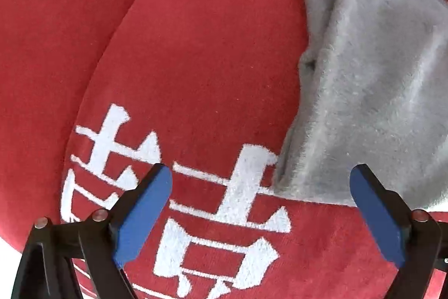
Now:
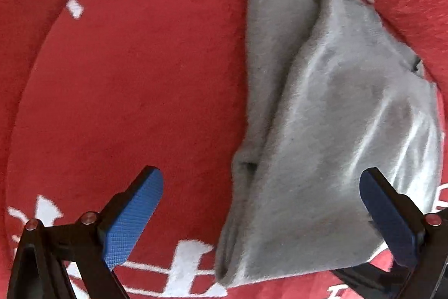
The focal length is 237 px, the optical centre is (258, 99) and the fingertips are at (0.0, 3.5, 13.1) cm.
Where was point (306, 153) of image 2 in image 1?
[367, 62]
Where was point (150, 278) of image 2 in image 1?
[204, 191]
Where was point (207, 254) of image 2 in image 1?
[271, 166]
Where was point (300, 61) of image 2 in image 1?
out of view
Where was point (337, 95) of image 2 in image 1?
[388, 22]
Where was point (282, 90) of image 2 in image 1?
[333, 7]
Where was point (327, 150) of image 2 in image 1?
[386, 63]
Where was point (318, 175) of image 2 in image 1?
[381, 84]
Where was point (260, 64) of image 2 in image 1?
out of view
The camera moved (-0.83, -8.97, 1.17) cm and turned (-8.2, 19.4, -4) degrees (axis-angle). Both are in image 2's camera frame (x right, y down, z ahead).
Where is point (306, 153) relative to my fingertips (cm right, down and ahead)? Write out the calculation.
Match in image 1: (367, 62)
Lens distortion: significant, but it mostly cancels in the depth
Corrected for the turn = (367, 62) rotated by (8.2, -19.4, 4) degrees = (285, 36)
Shift in y = 36 − 153 = -117 px
Pixels from centre = 36 − 99 = -63 px
Depth = (focal length × move down − pixels from centre × move ahead) / shift = (237 × (-8.97) − (-63) × 1.17) / (-117) = (-2125.89 − (-73.71)) / (-117) = -2052.18 / (-117) = 17.5 cm
Right of the camera ≈ 3.7 cm
Down from the camera ≈ 4.1 cm
Offset = (right, down, depth) − fingertips = (3.7, 4.1, 17.5) − (0.0, 3.5, 13.1) = (3.7, 0.6, 4.4) cm
Between the fingers? no
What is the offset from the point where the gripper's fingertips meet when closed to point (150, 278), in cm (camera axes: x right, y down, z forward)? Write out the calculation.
Match in image 1: (204, 191)
Lens distortion: too large to triangulate
Depth ≈ 11.6 cm
Right of the camera ≈ -7.5 cm
Down from the camera ≈ 12.4 cm
Offset = (right, down, depth) − fingertips = (-7.5, 12.4, 11.6) − (0.0, 3.5, 13.1) = (-7.5, 8.9, -1.5) cm
Between the fingers? no
